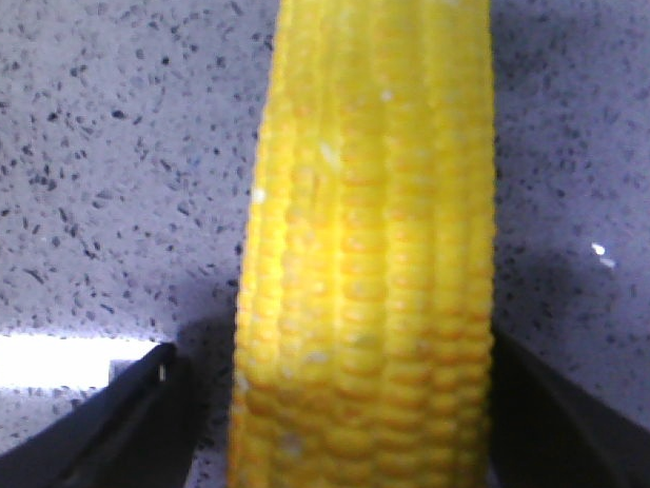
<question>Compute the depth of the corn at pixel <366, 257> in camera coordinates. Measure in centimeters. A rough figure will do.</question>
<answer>8 centimetres</answer>
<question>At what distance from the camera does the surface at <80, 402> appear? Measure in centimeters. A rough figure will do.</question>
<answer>13 centimetres</answer>
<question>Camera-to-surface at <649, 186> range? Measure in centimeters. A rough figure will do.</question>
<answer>14 centimetres</answer>
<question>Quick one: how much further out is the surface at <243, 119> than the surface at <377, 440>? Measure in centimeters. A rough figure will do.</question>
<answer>5 centimetres</answer>
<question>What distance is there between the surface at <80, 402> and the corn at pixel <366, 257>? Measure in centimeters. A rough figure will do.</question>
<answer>9 centimetres</answer>
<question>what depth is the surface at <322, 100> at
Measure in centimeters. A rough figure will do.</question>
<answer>9 centimetres</answer>
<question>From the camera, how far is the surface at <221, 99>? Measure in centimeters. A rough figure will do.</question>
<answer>13 centimetres</answer>
